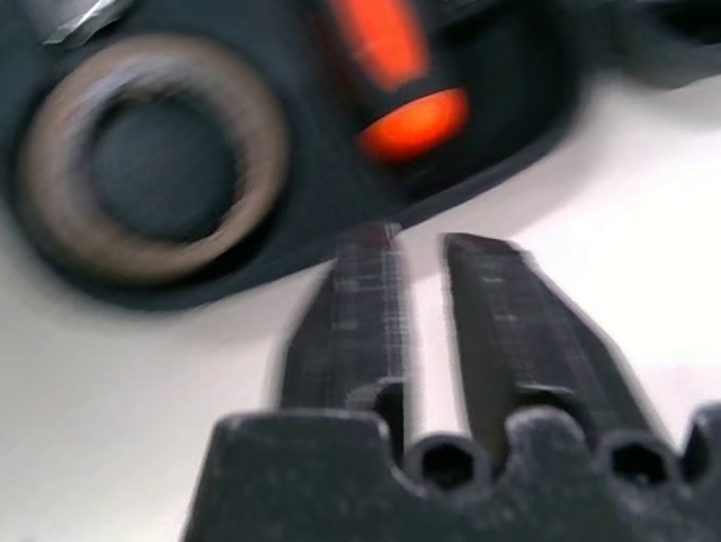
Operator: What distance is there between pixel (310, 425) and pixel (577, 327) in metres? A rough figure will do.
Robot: 0.04 m
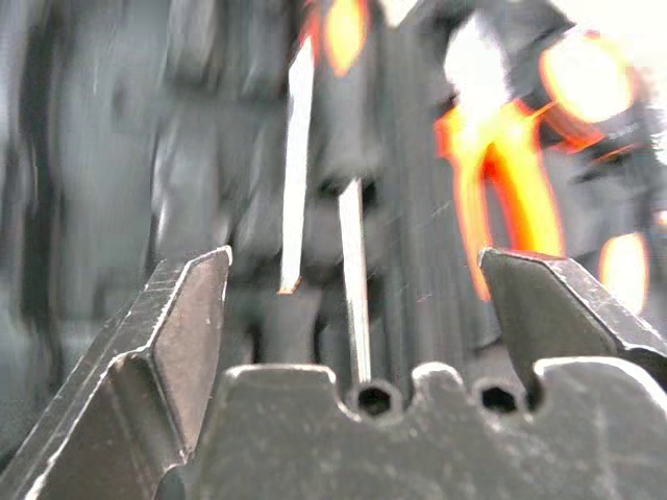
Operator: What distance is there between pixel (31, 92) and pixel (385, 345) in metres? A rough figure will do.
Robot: 0.15 m
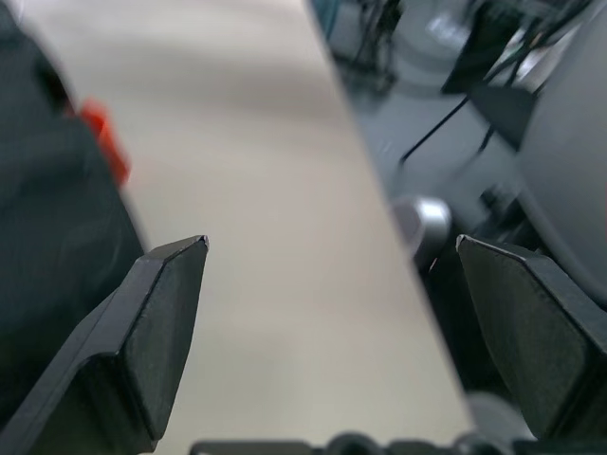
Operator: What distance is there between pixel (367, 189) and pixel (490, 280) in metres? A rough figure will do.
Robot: 0.20 m
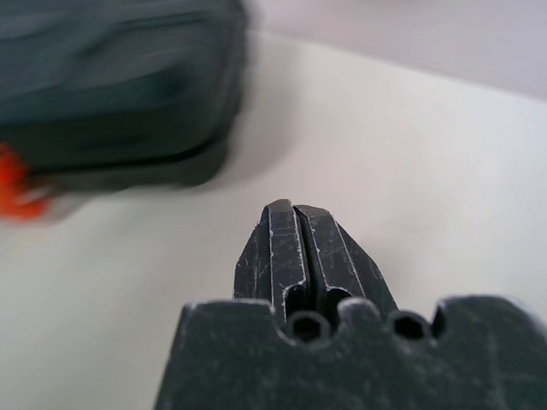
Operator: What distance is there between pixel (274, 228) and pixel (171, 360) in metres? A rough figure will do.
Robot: 0.04 m
